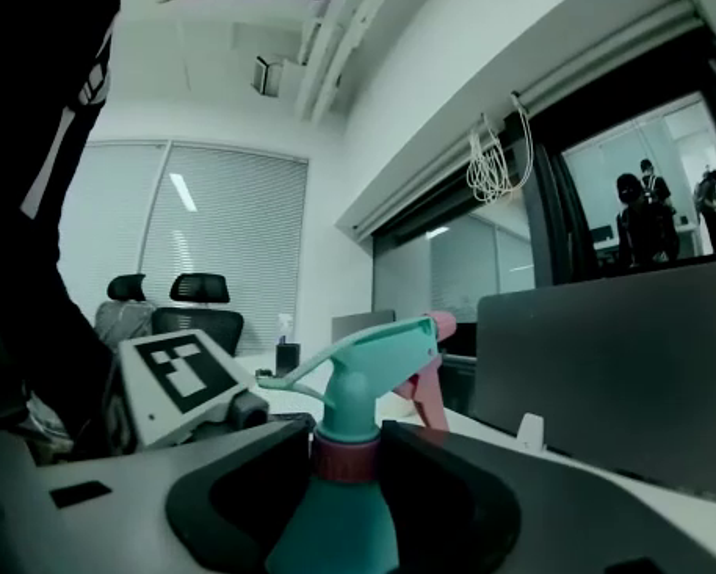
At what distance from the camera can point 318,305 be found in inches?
68.50

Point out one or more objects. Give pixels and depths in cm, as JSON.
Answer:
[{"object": "pink collar", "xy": [347, 460], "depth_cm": 8.1}]

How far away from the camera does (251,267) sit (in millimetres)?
1602

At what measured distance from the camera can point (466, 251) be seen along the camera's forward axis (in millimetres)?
1273

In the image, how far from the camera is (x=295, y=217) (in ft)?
5.85

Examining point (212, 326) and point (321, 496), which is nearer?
point (321, 496)

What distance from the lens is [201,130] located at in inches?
61.28

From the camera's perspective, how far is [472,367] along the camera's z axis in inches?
46.48

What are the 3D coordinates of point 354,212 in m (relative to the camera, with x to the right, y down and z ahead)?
(-0.019, -0.523, 1.638)

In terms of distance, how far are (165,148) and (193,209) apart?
2.116 feet

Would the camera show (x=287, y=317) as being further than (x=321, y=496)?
Yes

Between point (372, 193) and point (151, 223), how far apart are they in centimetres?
156.9

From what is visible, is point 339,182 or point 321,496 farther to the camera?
point 339,182

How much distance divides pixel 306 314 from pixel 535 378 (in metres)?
1.54

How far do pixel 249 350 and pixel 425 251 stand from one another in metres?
1.38

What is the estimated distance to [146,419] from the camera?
7.4 centimetres

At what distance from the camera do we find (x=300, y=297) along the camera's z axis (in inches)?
66.74

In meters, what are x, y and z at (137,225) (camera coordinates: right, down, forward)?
(-1.589, -0.487, 1.313)
